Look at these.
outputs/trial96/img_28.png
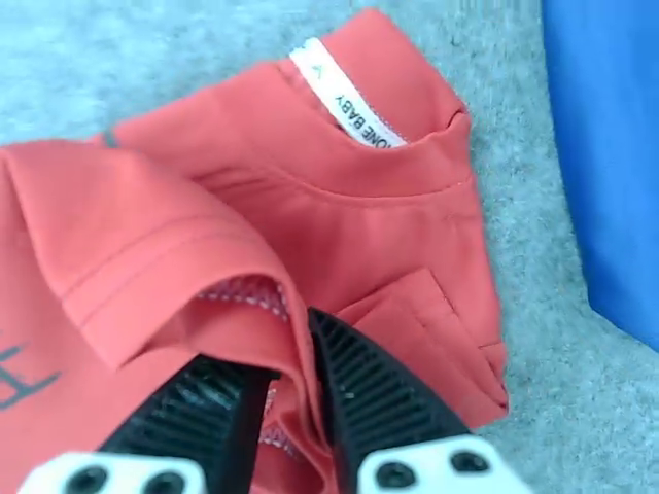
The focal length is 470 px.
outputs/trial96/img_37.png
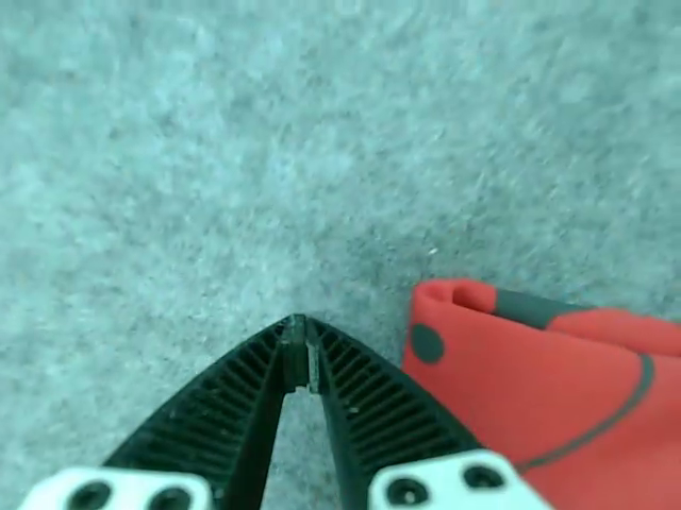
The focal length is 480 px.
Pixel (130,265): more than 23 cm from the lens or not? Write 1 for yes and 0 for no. 0
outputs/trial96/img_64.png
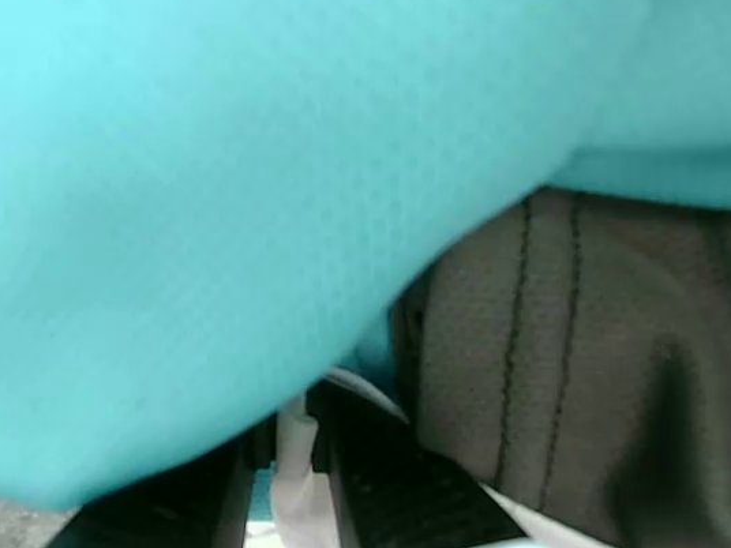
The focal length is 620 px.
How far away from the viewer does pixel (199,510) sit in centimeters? 8.6
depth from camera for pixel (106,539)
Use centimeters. 7.9
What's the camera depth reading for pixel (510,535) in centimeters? 8.4
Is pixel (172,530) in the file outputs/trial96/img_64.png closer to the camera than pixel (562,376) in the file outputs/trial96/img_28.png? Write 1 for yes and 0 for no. 1
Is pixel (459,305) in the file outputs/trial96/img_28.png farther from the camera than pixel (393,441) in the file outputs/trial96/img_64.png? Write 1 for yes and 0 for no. 1
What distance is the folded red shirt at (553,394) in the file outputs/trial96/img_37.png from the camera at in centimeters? 12.1
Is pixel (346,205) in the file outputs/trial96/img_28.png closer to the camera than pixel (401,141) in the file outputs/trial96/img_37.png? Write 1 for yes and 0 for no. 0
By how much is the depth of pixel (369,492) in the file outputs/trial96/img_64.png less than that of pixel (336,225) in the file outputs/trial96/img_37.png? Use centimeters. 2.7
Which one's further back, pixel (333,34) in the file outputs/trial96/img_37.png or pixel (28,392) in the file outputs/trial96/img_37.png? pixel (28,392) in the file outputs/trial96/img_37.png
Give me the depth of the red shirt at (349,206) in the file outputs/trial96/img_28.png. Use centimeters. 15.6
